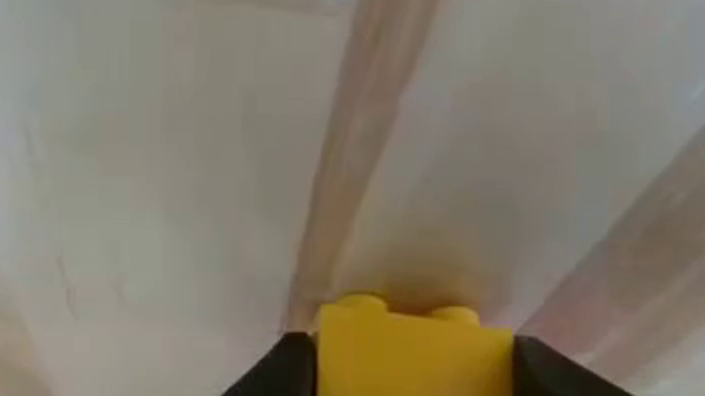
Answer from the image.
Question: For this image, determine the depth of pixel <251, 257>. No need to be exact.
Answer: Roughly 4in

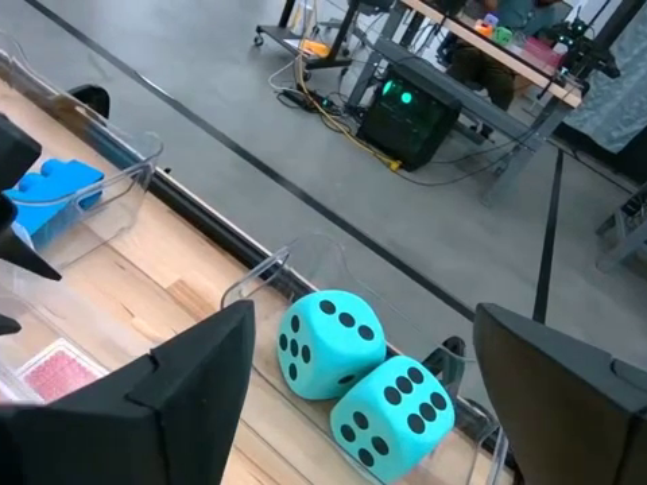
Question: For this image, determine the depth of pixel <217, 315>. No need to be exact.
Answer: Roughly 4in

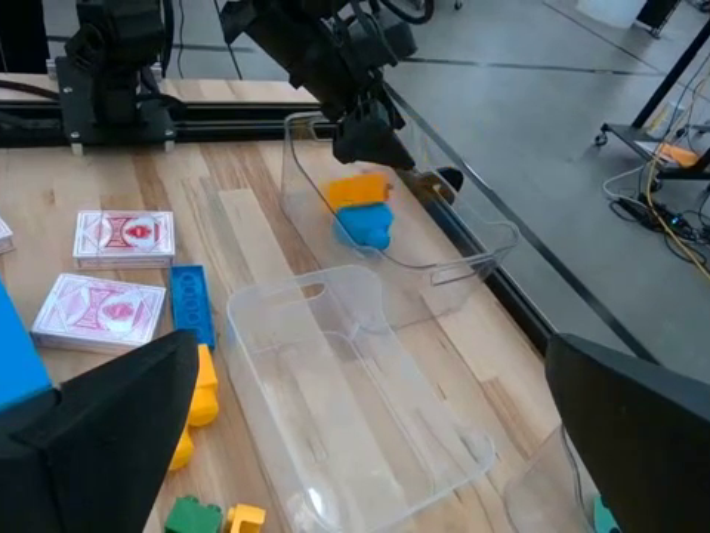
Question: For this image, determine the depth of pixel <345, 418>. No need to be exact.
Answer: Roughly 16in

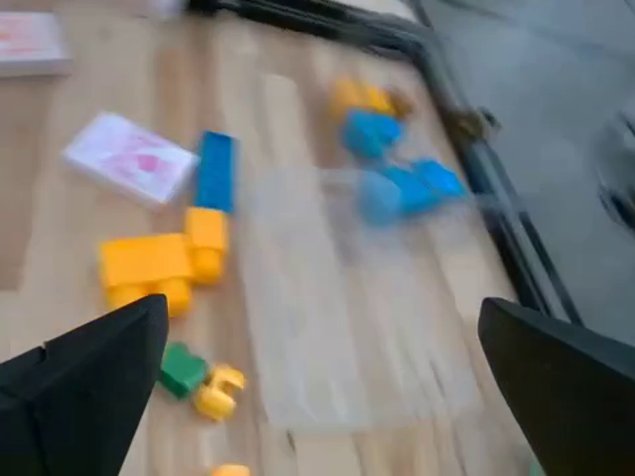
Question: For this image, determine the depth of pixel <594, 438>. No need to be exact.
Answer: Roughly 3in

